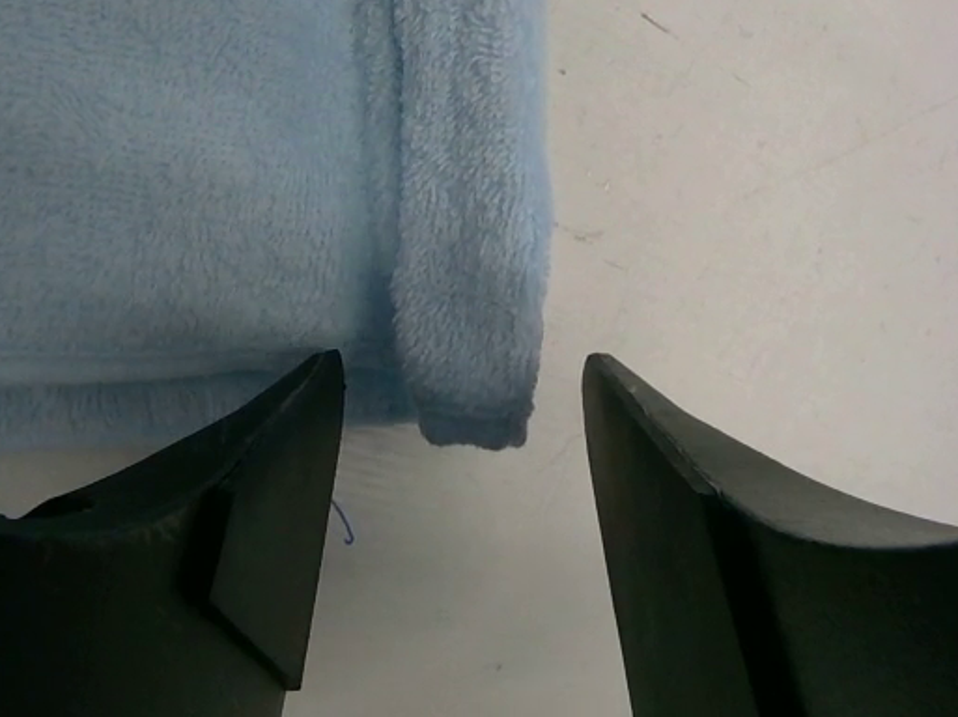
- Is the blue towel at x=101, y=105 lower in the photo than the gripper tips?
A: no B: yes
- A: no
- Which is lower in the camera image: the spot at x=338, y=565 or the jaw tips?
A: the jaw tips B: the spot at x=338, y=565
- B: the spot at x=338, y=565
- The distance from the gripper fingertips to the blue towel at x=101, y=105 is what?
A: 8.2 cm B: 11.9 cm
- A: 8.2 cm
